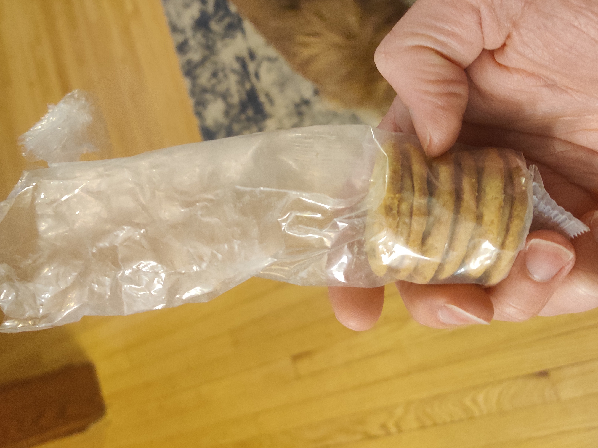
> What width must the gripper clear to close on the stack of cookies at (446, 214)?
1.7 inches.
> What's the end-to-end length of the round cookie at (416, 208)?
1.7 inches.
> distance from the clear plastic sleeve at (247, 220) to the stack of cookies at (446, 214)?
2.7 inches.
